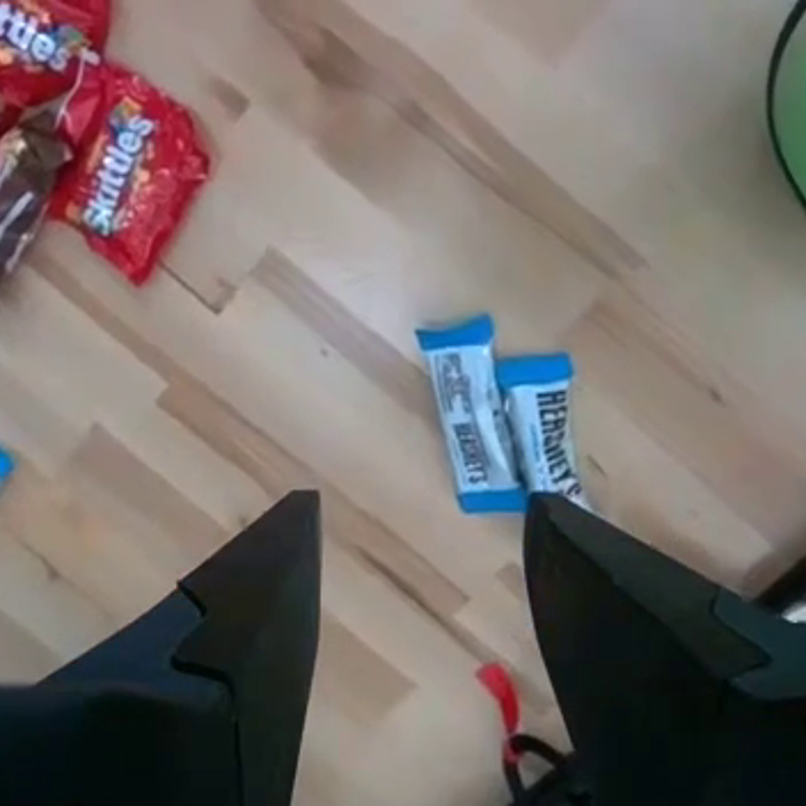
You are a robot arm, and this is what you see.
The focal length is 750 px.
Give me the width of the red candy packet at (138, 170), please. 59 millimeters.
